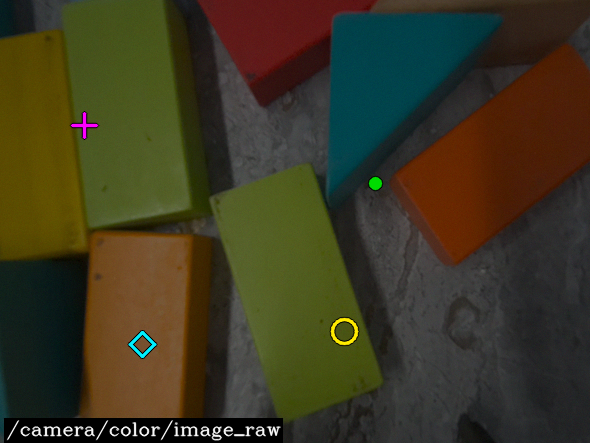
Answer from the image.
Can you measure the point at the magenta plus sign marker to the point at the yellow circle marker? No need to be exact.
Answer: 9 cm
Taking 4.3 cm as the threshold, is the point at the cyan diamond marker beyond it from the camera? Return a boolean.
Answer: true
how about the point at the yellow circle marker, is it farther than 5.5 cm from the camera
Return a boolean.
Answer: true
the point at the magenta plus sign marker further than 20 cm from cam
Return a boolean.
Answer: false
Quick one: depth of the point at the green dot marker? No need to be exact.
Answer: 11 cm
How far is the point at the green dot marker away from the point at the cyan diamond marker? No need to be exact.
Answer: 8 cm
